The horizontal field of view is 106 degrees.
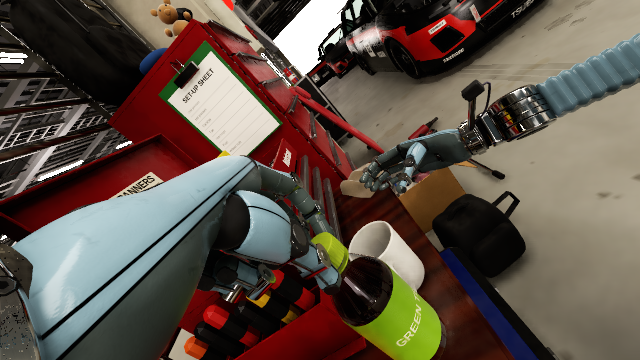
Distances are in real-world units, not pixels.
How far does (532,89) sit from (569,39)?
210.3cm

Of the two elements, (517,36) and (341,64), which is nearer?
(517,36)

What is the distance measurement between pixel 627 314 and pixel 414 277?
32.58 inches

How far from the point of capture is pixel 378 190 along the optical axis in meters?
0.625

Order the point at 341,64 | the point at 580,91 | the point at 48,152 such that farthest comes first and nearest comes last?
the point at 341,64
the point at 48,152
the point at 580,91

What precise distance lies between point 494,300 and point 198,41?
3.367 ft

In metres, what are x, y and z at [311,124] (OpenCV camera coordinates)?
(-0.037, -0.243, 1.062)

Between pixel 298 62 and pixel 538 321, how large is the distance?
24927 millimetres

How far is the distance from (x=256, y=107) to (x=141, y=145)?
0.332 m

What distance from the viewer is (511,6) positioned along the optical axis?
90.39 inches

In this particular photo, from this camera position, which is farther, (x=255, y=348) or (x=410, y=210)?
(x=410, y=210)

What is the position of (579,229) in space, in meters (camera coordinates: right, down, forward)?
(0.952, 0.182, 0.890)

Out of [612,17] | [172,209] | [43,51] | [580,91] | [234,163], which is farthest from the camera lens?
[612,17]

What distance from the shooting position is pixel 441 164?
47.5 centimetres

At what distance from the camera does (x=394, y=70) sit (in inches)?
150.98

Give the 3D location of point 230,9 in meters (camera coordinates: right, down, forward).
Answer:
(-0.641, -1.222, 1.738)

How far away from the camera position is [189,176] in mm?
98

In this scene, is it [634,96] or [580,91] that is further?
[634,96]

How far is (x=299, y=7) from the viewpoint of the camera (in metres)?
12.928

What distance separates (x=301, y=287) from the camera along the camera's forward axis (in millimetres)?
352

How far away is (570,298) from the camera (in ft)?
2.557

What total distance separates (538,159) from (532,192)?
0.217 metres

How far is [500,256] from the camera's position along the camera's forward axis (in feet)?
2.958
